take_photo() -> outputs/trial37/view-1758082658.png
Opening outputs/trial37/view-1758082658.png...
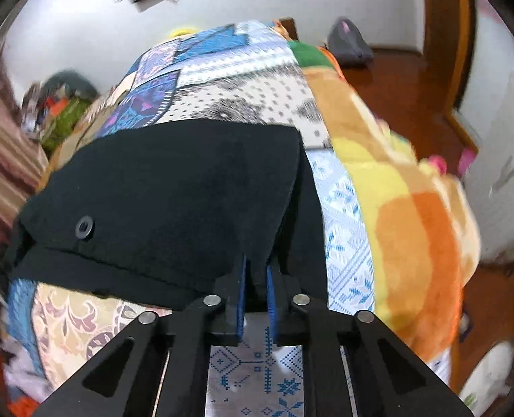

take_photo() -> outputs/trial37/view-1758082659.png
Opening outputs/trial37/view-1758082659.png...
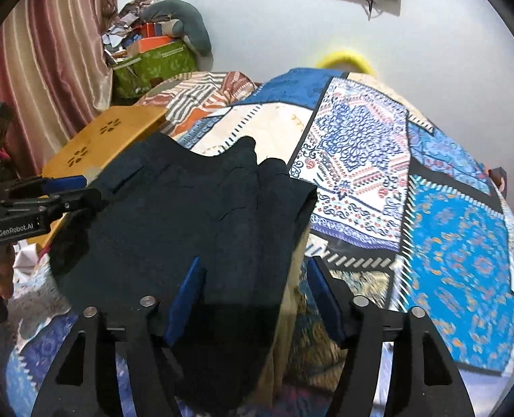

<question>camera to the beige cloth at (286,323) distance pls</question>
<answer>Around 12.8 cm</answer>
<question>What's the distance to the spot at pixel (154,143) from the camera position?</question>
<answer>Around 22.1 cm</answer>
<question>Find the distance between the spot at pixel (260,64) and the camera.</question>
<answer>Around 112.0 cm</answer>
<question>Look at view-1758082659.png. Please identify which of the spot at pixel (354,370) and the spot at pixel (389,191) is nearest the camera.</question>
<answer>The spot at pixel (354,370)</answer>
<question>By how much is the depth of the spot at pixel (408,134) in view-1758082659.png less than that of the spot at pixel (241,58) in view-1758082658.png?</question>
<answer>4.7 cm</answer>
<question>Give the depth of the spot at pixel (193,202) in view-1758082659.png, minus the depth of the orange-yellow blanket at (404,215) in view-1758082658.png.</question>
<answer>4.9 cm</answer>
